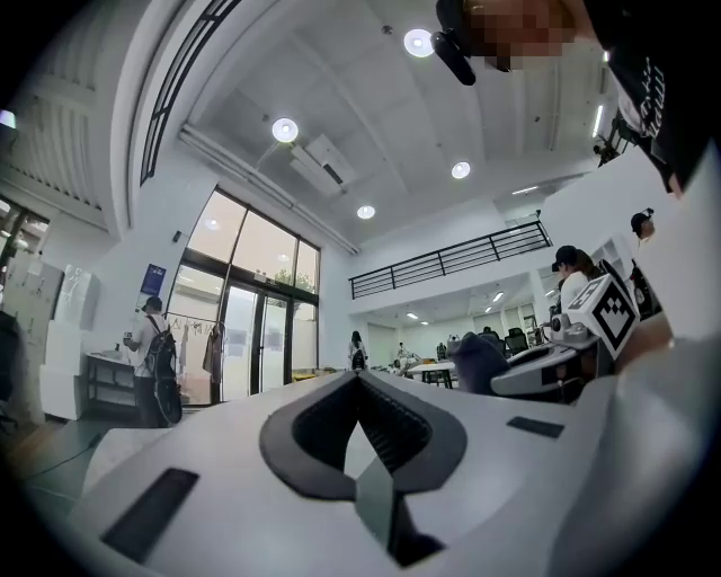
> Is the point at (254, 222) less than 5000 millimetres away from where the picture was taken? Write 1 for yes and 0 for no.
1
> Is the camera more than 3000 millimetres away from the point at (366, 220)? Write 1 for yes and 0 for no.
1
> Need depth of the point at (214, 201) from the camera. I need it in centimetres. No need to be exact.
About 268 centimetres.
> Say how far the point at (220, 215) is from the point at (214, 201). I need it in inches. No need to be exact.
About 14 inches.
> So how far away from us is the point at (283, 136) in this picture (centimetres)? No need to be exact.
About 240 centimetres.
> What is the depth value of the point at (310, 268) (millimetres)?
About 4788 millimetres.
